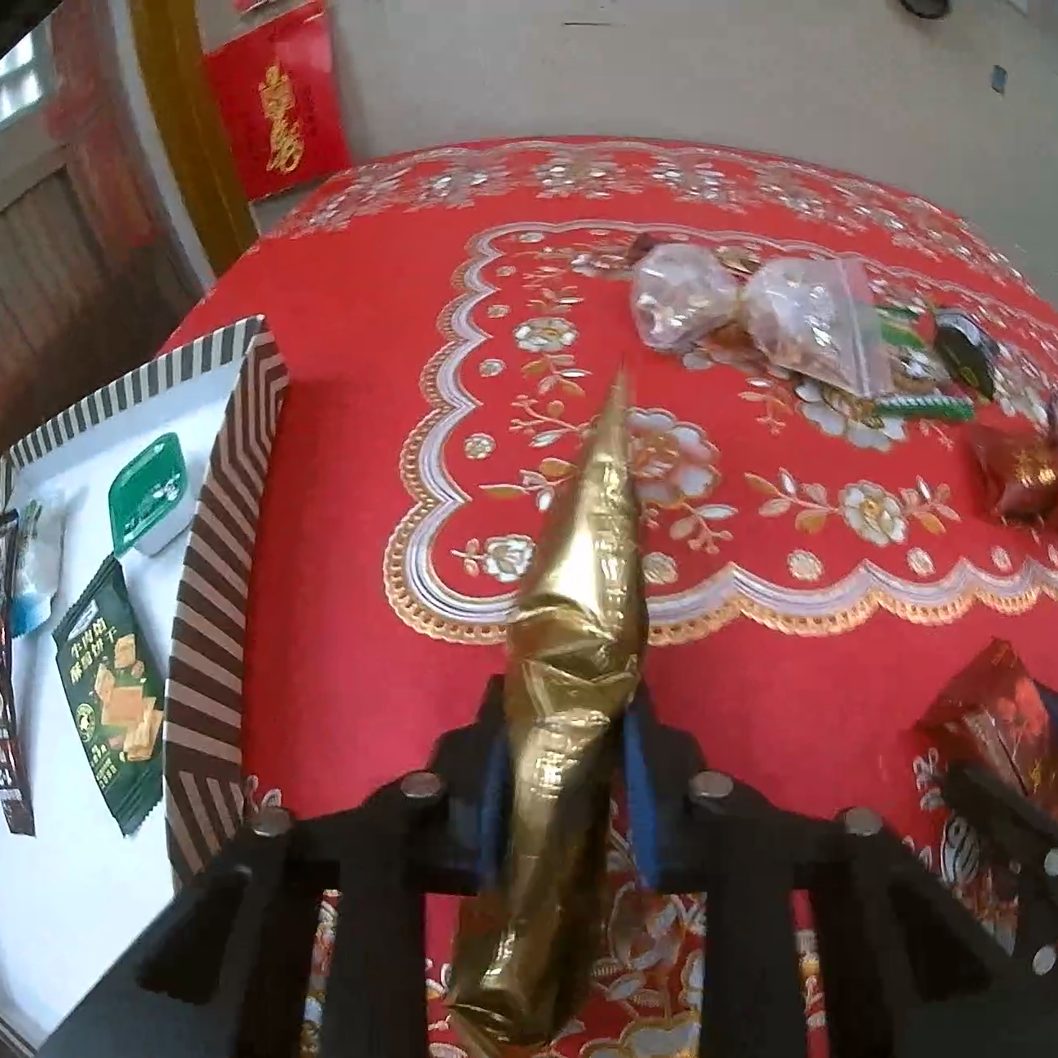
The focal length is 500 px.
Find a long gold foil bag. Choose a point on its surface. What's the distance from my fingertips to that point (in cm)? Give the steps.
Where the fingertips would meet: pixel (562, 691), depth ≈ 13.1 cm
Long gold foil bag: pixel (578, 630), depth ≈ 10.4 cm
Forward = object depth - fingertip depth = 10.4 - 13.1 = -2.7 cm
Right of the fingertips ≈ 0.3 cm
Down from the fingertips ≈ -2.0 cm
Straight-line distance = √(forward² + right² + down²) = √((-2.7)² + 0.3² + (-2.0)²) = 3.4 cm
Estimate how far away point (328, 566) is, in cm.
15.0
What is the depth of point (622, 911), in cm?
10.1
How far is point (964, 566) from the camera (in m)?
0.15
